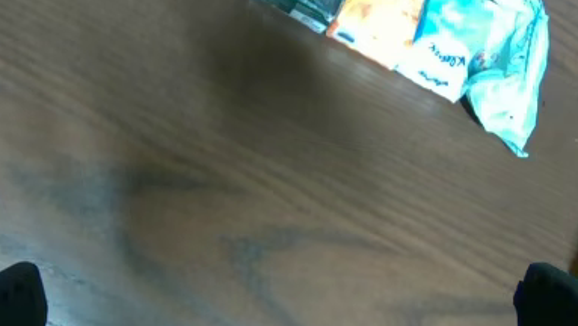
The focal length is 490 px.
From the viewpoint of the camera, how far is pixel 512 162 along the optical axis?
35.0cm

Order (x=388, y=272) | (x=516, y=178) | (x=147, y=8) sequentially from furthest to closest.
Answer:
(x=516, y=178) > (x=388, y=272) > (x=147, y=8)

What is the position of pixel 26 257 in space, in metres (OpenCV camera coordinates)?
(-0.132, 0.047, 0.246)

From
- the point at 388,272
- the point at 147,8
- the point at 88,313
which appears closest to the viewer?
the point at 88,313

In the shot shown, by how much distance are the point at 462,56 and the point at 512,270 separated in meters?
0.146

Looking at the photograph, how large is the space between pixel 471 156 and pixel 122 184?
228mm

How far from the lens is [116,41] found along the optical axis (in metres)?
0.276

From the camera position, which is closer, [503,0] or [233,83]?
[233,83]

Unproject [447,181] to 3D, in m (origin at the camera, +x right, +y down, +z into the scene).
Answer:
(0.105, 0.012, 0.330)

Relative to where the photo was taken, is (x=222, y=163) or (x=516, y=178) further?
(x=516, y=178)

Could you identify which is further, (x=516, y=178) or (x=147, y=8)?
(x=516, y=178)

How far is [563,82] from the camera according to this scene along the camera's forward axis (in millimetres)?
378

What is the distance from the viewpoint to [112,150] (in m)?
0.267

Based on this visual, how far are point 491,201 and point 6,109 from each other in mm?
304

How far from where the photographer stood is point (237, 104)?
0.292 metres

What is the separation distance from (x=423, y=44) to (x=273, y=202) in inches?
5.39

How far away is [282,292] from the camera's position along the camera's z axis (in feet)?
0.933

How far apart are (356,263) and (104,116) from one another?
16.9 centimetres

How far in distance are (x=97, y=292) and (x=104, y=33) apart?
0.142 metres

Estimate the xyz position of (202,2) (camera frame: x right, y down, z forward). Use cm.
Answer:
(-5.4, -10.0, 29.5)

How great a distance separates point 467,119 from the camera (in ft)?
1.128

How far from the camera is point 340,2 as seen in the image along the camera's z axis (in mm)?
298

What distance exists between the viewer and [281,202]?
292 millimetres
